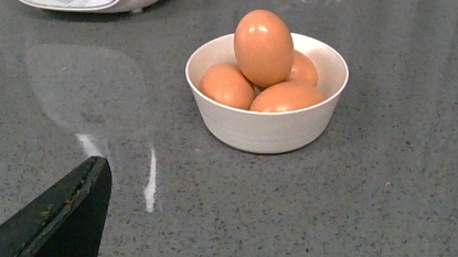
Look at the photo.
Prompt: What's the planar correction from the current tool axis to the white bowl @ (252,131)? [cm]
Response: 0.4 centimeters left, 11.0 centimeters down.

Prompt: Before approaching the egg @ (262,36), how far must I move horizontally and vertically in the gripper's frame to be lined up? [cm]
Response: 0.3 centimeters right, 6.1 centimeters down.

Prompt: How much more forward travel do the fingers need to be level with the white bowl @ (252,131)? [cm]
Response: 15.5 centimeters.

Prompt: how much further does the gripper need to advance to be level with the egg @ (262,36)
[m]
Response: 0.197 meters.

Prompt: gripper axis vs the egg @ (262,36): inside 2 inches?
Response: No.

